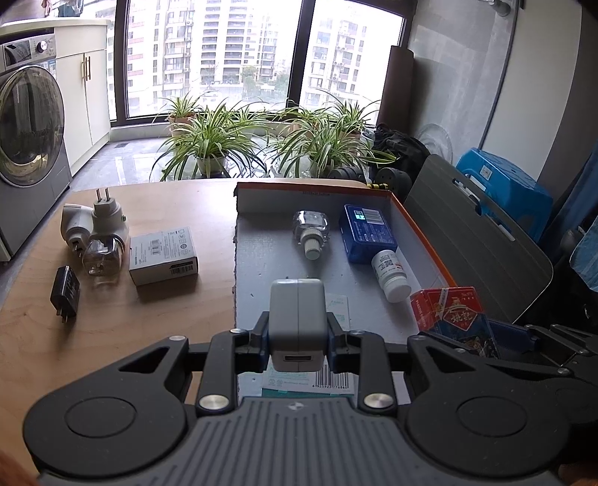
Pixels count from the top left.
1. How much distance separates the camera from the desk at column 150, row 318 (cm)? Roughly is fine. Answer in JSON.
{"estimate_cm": 24}
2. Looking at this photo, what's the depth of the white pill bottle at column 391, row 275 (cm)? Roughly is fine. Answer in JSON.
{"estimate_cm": 29}
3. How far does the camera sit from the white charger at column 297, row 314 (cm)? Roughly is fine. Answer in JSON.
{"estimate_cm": 12}
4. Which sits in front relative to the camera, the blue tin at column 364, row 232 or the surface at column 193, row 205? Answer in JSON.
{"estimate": "blue tin at column 364, row 232"}
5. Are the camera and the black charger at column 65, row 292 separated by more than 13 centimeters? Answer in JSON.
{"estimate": true}
